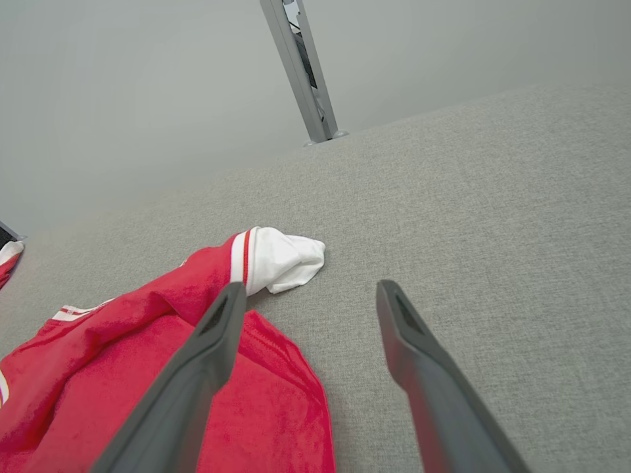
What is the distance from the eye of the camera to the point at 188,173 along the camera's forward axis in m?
0.813

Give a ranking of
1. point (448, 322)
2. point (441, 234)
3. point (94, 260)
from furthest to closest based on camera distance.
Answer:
1. point (94, 260)
2. point (441, 234)
3. point (448, 322)

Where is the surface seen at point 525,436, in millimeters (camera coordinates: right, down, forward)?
(103, 98, 151)

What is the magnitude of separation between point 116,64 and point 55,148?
294 mm

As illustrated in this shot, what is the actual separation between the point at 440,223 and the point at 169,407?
0.242 m

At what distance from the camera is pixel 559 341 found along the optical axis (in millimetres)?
176

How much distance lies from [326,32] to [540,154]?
0.479 m

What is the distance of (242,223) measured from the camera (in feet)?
1.136

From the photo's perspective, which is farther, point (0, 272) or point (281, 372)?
point (0, 272)

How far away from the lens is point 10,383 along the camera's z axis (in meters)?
0.266

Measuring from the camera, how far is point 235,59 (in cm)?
64.5

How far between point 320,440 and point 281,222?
20.6cm

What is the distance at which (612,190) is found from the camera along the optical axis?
0.242m

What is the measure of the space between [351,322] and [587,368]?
0.131 metres

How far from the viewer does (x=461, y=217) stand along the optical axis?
0.261 m

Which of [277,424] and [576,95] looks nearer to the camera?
[277,424]

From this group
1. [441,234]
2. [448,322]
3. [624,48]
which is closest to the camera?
[448,322]

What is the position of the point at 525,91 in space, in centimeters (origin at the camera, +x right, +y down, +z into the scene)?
(25.0, -17.3, 40.1)

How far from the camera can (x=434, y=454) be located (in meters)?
0.060

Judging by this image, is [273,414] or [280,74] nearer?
[273,414]

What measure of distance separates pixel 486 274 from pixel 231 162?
0.684 meters

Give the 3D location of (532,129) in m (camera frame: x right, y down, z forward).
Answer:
(0.211, -0.104, 0.326)

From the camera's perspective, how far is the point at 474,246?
0.774ft
